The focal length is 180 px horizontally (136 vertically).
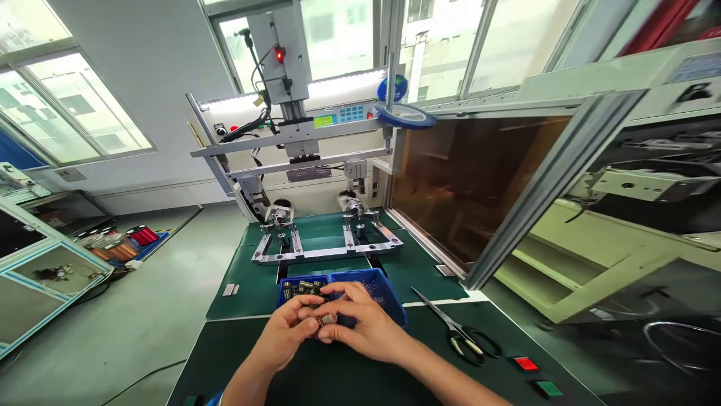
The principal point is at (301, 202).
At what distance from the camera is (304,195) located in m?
0.702

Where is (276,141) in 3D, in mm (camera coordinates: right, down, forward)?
(-52, -170, 372)

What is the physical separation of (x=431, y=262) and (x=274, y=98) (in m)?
0.627

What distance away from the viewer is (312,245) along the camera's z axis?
64.9 cm

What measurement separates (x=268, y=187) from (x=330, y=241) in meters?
0.360

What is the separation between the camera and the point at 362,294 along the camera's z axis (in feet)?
0.908

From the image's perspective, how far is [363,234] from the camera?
599 millimetres

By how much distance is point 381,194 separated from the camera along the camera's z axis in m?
0.711

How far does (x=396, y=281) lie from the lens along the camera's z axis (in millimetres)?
434

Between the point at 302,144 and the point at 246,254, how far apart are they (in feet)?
1.698

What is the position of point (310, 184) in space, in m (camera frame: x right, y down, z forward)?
(0.038, -0.091, 0.666)

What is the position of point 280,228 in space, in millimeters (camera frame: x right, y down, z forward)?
(-68, 118, 594)

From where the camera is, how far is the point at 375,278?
1.384 feet

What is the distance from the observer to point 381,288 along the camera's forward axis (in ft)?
1.316

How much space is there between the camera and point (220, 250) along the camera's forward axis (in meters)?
1.888
